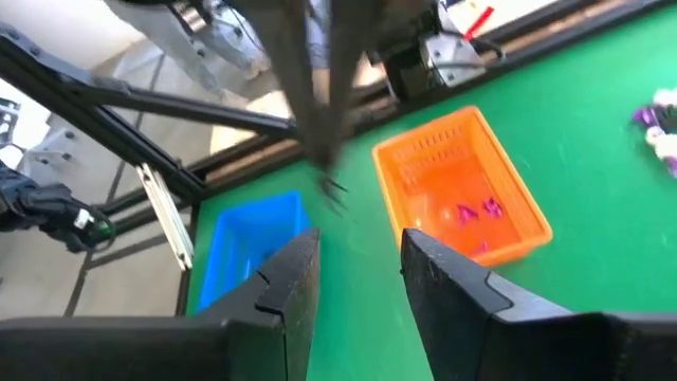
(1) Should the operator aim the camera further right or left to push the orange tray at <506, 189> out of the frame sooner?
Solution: Left.
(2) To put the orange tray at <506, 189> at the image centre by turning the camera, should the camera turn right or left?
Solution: Right.
